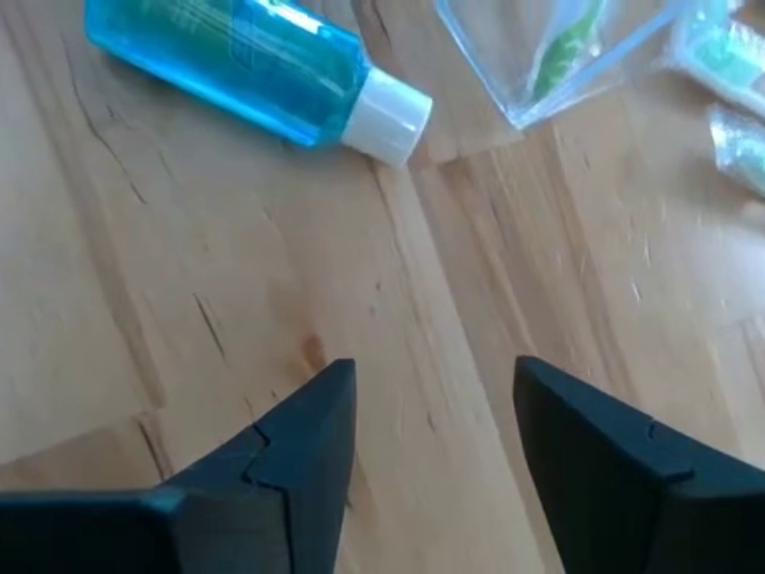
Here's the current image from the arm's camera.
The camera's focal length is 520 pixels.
* **L/R of the blue bottle w.r.t. gripper:** left
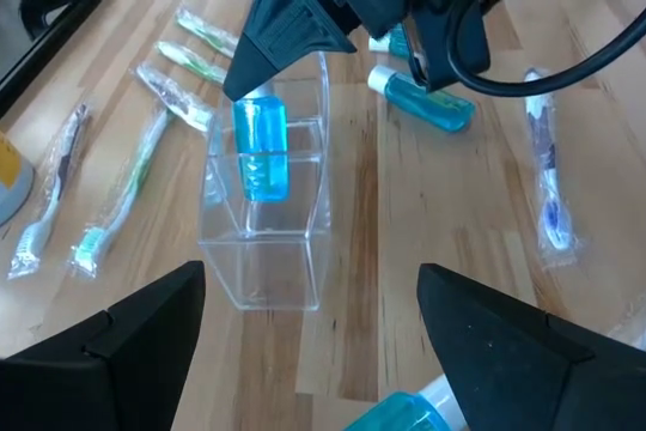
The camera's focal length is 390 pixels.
* **L/R of the toothbrush at (35, 237) w.r.t. gripper:** left
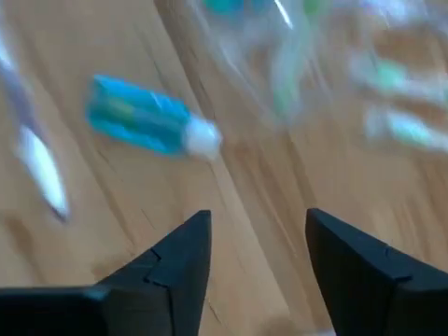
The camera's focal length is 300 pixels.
* **L/R of the blue bottle at (142, 117) w.r.t. gripper:** left
